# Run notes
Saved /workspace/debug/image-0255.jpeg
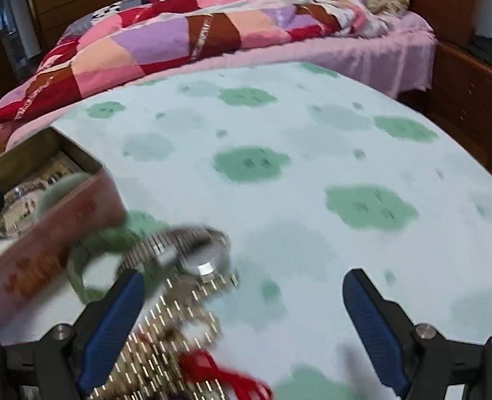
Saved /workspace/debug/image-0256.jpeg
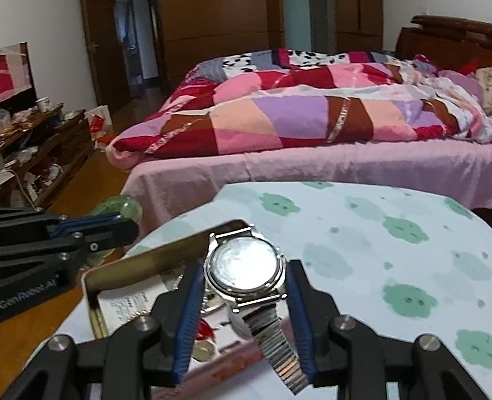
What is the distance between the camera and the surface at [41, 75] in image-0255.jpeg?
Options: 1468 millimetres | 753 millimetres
753 millimetres
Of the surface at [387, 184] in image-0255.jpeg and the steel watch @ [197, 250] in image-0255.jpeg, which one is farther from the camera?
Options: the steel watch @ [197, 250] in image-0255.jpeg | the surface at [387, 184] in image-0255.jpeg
the surface at [387, 184] in image-0255.jpeg
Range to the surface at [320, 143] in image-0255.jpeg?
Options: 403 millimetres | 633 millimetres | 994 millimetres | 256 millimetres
256 millimetres
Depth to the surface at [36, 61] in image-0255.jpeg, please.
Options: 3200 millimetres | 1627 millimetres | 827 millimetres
3200 millimetres
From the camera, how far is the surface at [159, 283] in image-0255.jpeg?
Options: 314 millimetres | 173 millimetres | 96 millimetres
173 millimetres
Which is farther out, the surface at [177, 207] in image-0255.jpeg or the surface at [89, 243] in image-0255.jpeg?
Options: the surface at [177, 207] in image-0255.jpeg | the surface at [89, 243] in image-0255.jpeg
the surface at [177, 207] in image-0255.jpeg
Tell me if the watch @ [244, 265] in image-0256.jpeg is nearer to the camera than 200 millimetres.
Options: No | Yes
Yes
